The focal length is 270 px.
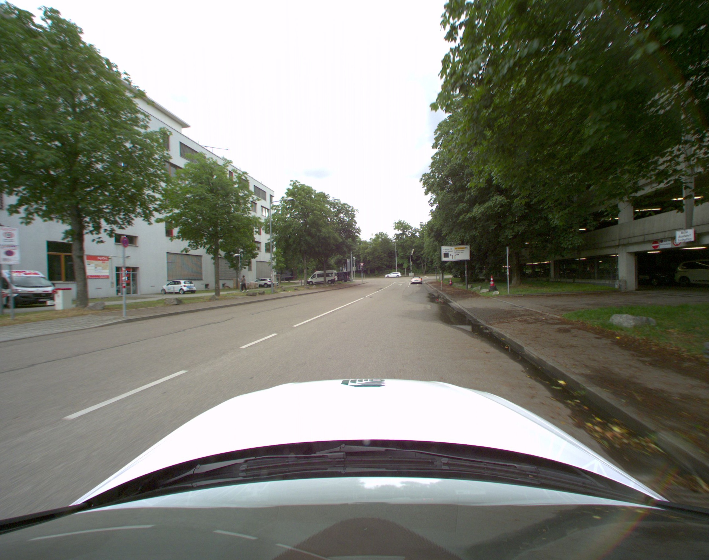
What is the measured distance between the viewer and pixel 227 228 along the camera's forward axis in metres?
19.7

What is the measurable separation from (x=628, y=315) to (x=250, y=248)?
39.6 meters

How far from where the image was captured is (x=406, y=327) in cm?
828

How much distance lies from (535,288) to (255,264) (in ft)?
151

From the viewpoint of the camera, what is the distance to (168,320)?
9.48m

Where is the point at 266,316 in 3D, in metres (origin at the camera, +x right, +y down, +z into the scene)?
(-3.72, 1.48, 10.53)

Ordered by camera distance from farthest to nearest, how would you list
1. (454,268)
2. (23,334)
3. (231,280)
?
(231,280) → (454,268) → (23,334)

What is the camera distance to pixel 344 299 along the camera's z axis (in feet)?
59.3

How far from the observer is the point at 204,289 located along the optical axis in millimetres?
38120

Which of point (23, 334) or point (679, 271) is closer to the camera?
point (23, 334)

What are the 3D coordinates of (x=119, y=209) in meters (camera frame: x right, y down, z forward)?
(-10.92, -3.07, 12.05)

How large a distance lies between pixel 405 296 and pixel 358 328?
1324 centimetres

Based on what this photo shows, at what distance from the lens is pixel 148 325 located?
28.2 ft

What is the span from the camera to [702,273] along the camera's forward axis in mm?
15886

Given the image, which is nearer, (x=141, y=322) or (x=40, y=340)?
(x=40, y=340)

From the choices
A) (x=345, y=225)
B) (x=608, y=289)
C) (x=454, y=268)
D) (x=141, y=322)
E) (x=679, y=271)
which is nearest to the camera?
(x=141, y=322)

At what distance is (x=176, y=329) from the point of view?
7829 mm

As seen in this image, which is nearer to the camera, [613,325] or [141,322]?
[613,325]

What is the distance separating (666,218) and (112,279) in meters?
41.2

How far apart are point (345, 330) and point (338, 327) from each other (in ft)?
1.34

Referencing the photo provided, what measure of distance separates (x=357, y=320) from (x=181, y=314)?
24.7 feet

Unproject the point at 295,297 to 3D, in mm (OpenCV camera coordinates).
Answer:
(-5203, 1477, 21394)

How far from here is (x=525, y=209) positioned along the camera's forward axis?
1709 cm
